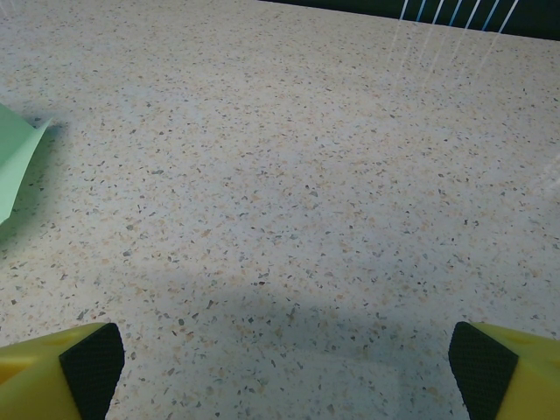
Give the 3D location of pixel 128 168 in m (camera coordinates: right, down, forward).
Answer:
(-0.099, -0.029, 0.221)

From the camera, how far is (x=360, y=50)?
33.3 cm

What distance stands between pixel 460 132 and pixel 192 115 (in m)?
0.21

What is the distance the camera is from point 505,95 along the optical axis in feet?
0.98

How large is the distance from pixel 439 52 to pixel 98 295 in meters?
0.36

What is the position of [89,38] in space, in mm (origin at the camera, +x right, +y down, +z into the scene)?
(-181, -165, 320)

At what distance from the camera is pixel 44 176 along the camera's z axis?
0.21 meters

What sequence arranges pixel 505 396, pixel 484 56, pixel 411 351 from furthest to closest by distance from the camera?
pixel 484 56 > pixel 411 351 > pixel 505 396

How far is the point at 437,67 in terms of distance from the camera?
1.054ft

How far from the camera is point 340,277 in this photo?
18.2 cm

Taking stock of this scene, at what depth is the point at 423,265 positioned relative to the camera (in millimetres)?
190

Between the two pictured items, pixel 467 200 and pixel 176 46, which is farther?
pixel 176 46

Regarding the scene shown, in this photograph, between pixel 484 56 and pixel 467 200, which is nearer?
pixel 467 200

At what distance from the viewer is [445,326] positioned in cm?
16.9

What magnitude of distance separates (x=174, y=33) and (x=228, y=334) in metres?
0.30

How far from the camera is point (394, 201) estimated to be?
0.22 meters

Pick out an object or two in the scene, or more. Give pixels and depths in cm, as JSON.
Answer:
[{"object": "paper plane", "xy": [16, 161], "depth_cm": 22.0}]

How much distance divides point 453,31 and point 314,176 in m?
0.28
